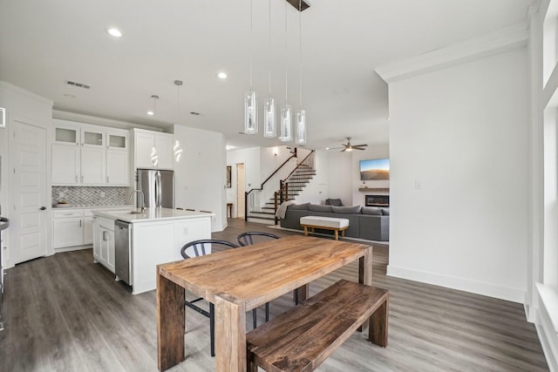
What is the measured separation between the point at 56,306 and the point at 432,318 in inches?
147

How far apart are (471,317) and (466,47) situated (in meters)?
2.81

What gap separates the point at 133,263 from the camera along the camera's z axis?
2965 millimetres

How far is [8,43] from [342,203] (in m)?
10.2

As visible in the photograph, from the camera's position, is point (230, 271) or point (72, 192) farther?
point (72, 192)

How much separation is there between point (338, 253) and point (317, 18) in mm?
2156

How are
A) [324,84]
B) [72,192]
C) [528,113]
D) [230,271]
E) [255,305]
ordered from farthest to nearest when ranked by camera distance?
[72,192]
[324,84]
[528,113]
[230,271]
[255,305]

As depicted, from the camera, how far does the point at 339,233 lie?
625cm

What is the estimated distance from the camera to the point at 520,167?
2703 millimetres

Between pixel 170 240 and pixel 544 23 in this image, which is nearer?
pixel 544 23

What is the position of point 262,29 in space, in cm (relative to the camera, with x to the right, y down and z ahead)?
(-16, -159, 261)

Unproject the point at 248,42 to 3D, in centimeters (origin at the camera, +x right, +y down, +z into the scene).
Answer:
(-34, -159, 284)

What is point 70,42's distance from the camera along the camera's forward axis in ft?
9.16

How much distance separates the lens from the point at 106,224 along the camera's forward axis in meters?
3.69

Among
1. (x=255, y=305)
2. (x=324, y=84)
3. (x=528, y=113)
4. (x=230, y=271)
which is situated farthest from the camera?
(x=324, y=84)

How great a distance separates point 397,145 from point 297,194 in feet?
21.8

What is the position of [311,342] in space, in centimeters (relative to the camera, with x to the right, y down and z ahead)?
(16, 78, 129)

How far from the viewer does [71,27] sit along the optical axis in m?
2.54

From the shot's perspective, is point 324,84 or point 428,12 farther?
point 324,84

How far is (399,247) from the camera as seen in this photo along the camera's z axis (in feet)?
11.4

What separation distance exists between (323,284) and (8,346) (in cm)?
298

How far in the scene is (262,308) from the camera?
8.70 ft

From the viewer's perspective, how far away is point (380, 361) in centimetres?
180
